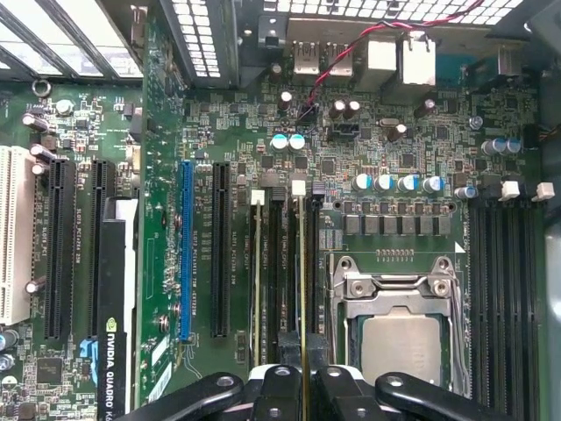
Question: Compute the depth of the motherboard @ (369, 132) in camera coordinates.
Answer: 0.20 metres

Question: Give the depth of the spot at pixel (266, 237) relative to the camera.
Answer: 0.19 metres

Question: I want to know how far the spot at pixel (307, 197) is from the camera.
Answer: 0.18 metres

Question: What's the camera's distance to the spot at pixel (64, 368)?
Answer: 0.18 metres

